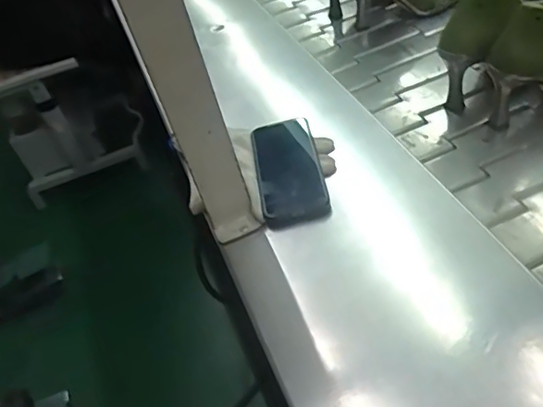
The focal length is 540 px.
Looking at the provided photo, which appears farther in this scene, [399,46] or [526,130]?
[399,46]

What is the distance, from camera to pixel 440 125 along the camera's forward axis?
0.74 metres

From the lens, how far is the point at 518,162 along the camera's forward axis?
0.65 m

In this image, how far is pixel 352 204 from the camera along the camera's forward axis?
59.4 cm

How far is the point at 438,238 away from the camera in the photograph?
53.1 centimetres

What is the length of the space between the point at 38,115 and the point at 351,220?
1524mm

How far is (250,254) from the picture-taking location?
0.58m

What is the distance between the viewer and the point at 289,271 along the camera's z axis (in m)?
0.56

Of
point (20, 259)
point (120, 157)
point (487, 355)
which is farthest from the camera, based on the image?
point (120, 157)

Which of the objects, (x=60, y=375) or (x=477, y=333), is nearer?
(x=477, y=333)

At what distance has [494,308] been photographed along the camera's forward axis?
0.47 meters

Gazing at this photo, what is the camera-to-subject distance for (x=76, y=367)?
5.429ft

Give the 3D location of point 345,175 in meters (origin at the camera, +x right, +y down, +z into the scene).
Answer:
(0.088, -0.034, 0.632)

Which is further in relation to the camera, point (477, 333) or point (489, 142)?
point (489, 142)

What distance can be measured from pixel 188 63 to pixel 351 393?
0.31 m

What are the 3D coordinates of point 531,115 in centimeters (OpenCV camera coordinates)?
(35.7, -12.1, 72.3)

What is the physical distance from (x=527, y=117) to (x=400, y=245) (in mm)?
327

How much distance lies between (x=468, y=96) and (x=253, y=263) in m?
0.42

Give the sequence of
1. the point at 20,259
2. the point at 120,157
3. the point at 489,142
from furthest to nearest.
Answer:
the point at 120,157
the point at 20,259
the point at 489,142

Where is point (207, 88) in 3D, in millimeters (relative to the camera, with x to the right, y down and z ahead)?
(-59, -108, 502)

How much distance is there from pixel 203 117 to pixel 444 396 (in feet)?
1.06

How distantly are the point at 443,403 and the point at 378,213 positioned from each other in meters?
0.21

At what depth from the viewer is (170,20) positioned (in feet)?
1.44
